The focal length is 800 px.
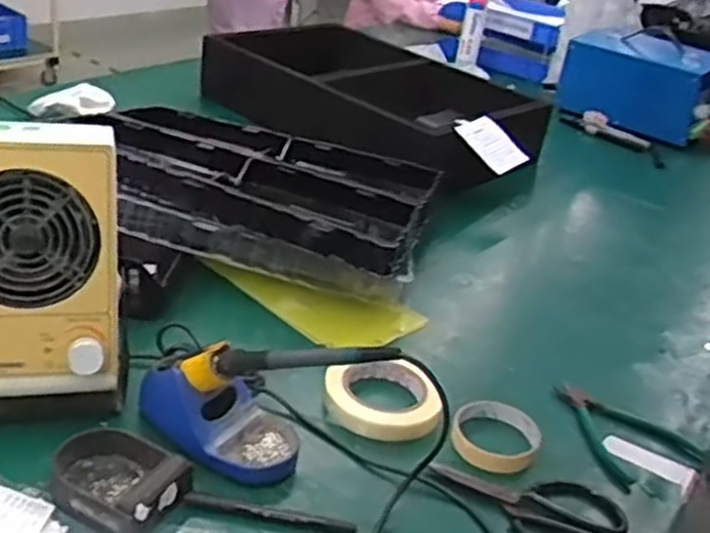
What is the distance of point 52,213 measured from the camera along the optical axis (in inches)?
24.56

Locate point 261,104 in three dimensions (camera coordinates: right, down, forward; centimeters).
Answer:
(-16.3, -28.3, 139.4)

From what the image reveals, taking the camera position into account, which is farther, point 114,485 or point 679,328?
point 679,328

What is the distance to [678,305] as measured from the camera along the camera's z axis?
1058 mm

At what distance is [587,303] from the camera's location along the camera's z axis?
3.368 ft

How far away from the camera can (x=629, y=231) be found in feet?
4.089

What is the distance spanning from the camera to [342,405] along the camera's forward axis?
29.41 inches

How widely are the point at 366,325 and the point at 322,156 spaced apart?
14.11 inches

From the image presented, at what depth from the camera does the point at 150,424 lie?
70.1cm

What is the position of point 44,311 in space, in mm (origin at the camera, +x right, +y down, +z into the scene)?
(-251, 36, 643)

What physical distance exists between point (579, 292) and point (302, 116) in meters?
0.562

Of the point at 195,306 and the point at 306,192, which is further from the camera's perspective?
the point at 306,192

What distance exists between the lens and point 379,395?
80.0 cm

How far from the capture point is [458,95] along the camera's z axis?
1.458 meters

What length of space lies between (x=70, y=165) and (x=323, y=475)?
0.331 m

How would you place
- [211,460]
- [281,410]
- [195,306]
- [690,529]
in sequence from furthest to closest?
[690,529], [195,306], [281,410], [211,460]

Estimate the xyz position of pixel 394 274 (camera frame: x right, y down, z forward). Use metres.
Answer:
(0.044, 0.009, 0.894)

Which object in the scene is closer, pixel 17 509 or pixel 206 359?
pixel 17 509

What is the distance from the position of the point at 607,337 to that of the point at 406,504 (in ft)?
1.331

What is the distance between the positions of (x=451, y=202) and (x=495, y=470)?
54.2 cm

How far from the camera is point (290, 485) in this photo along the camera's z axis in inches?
26.55

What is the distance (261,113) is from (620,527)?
955 mm

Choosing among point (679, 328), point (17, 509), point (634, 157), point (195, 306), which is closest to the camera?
point (17, 509)
